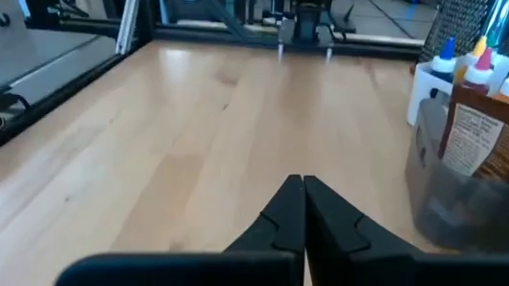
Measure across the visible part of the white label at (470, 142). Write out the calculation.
True size ≈ 3.7 cm
Endpoints: (450, 133), (490, 151)
Apparent size = √((490 - 450)² + (151 - 133)²) = 44 px
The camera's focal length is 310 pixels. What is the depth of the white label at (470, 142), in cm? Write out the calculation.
Depth = focal length · true size / apparent size = 310 · 3.7 / 44 = 26.1 cm
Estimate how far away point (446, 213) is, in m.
0.255
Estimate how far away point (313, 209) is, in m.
0.083
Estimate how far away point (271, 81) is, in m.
0.551
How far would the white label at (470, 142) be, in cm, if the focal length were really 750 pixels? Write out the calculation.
Depth = focal length · true size / apparent size = 750 · 3.7 / 44 = 63.1 cm
